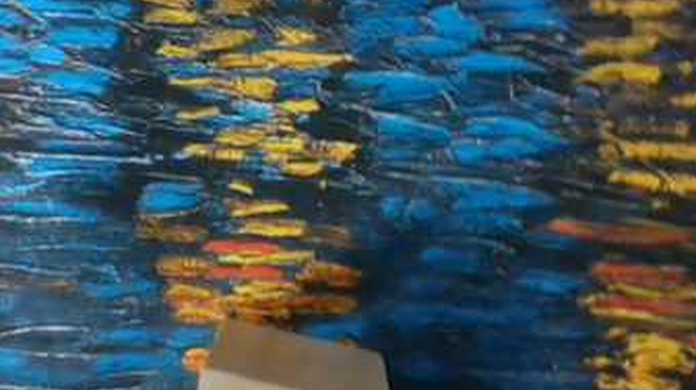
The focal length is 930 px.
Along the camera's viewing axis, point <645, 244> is 333 mm out.
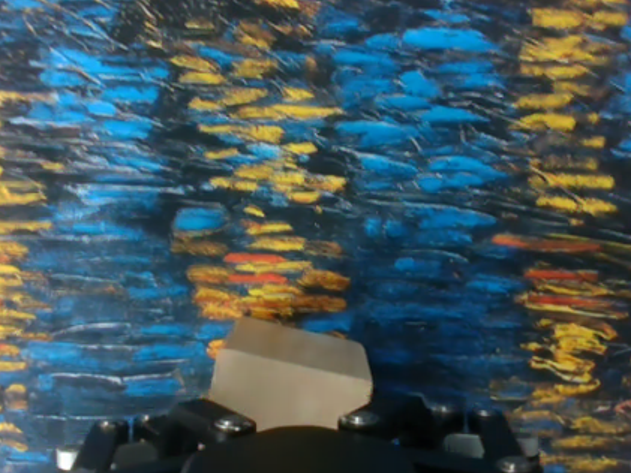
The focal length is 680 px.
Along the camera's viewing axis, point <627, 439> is 314 mm out.
